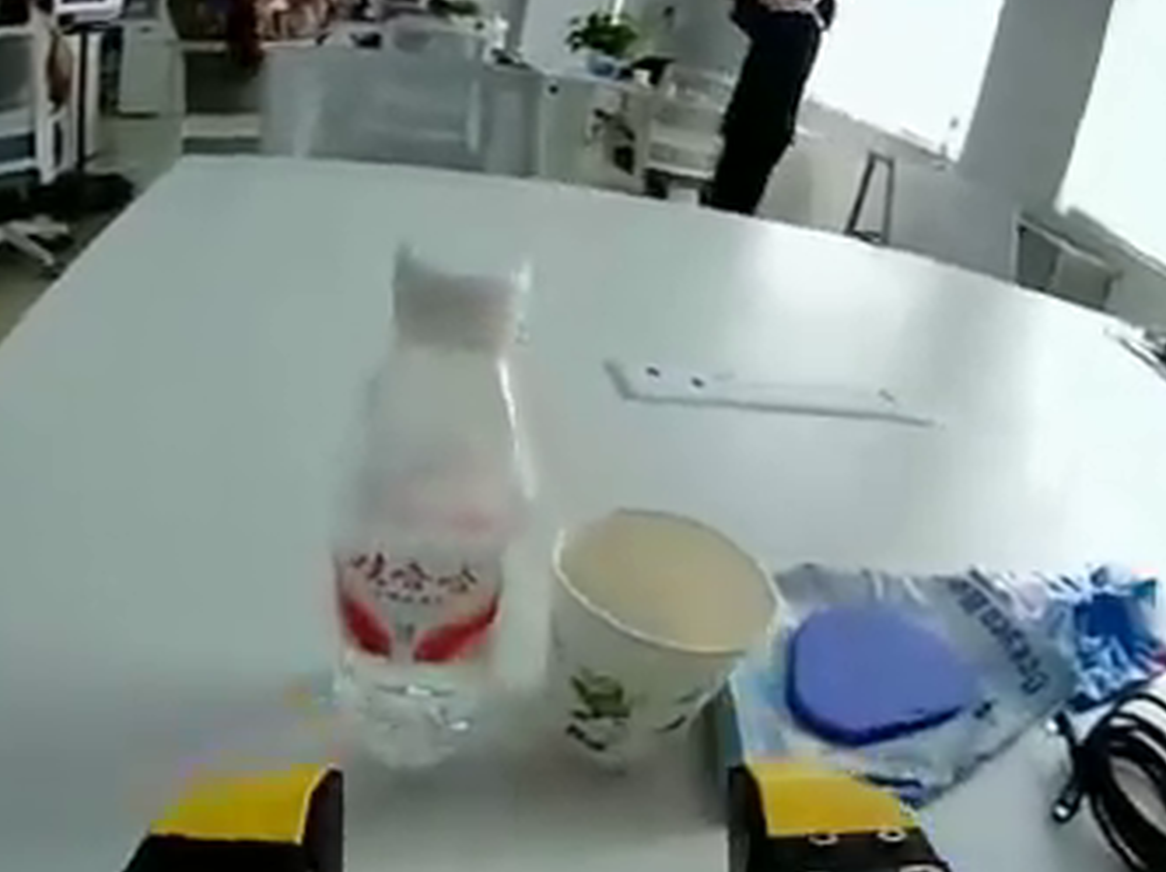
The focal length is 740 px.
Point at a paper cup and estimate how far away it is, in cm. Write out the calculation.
Pixel: (660, 597)
Opposite edges: (554, 715), (710, 530)
Apparent span = √((710 − 554)² + (715 − 530)²) = 242 px
Actual span ≈ 8.4 cm
Distance = focal length × actual span / apparent span = 740 × 8.4 / 242 = 25.7 cm
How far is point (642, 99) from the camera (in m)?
3.072
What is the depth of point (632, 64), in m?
3.253
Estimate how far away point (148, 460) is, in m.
0.348
